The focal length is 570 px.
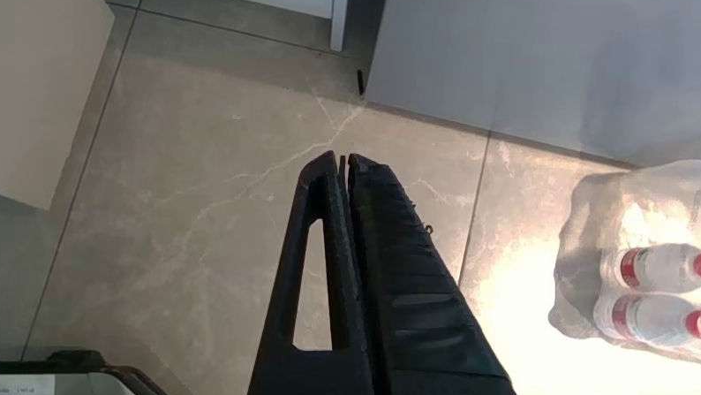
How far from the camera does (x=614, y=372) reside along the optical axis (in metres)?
0.820

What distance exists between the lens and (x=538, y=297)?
829 mm

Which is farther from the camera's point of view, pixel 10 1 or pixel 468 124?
pixel 468 124

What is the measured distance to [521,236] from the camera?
0.839 meters

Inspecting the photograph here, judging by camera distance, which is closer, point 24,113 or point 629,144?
point 24,113

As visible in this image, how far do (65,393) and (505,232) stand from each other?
60.6 centimetres

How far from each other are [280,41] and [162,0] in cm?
19.9

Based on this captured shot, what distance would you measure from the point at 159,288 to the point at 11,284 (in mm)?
218

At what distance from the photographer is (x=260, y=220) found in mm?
823

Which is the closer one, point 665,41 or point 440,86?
point 665,41

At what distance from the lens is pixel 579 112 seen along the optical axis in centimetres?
71.4

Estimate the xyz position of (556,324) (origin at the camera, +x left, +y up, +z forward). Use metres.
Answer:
(-0.288, -0.180, 0.825)

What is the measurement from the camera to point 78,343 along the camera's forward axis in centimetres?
78.0

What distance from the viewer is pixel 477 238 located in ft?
2.743

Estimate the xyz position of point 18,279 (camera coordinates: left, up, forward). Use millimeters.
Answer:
(487, -121, 784)

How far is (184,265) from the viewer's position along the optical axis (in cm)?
80.7

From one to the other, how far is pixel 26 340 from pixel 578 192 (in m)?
0.829

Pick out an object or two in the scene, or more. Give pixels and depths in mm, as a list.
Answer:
- floor (192,211): 818 mm
